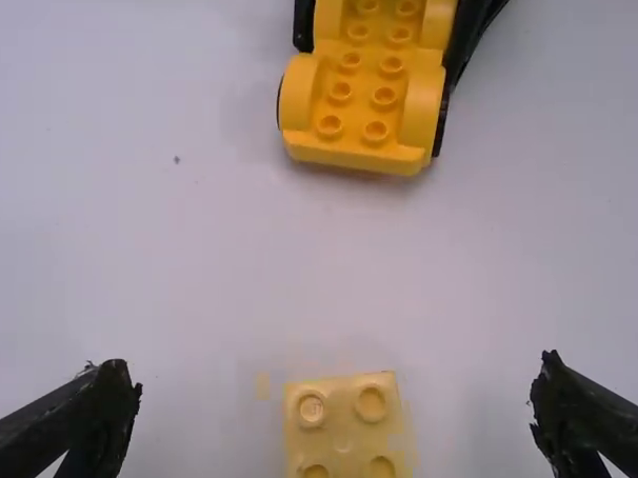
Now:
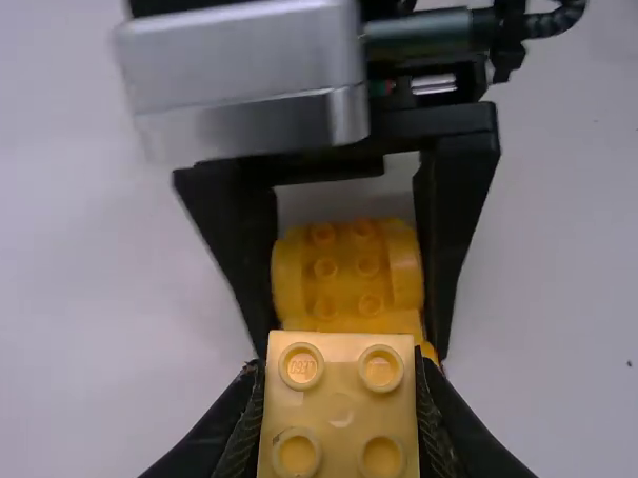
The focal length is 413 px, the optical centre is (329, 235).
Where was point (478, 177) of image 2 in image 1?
moved
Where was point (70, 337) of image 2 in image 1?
[182, 61]
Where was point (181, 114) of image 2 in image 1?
moved
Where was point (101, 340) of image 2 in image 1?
[211, 68]
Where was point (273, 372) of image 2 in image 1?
moved
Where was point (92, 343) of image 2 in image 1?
[202, 69]
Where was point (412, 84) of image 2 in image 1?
out of view
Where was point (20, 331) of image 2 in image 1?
[136, 49]
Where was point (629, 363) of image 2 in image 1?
out of view
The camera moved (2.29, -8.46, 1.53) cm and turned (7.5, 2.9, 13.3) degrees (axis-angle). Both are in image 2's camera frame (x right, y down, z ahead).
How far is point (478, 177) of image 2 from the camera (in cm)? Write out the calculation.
Match in image 1: it moved, so can't triangulate
Estimated depth ≈ 12.3 cm
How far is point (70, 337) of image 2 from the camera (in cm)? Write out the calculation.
Match in image 1: (182, 61)
Lens distortion: small
With the camera's turn undone = (182, 61) rotated by (-7.5, -2.9, -13.3) degrees = (135, 158)
Parallax in y = 158 − 337 = -179 px
Pixels from centre = 158 − 235 = -77 px
Depth = (focal length × move down − pixels from centre × move ahead) / parallax = (413 × (-8.46) − (-77) × 1.53) / (-179) = (-3493.98 − (-117.81)) / (-179) = -3376.17 / (-179) = 18.9 cm
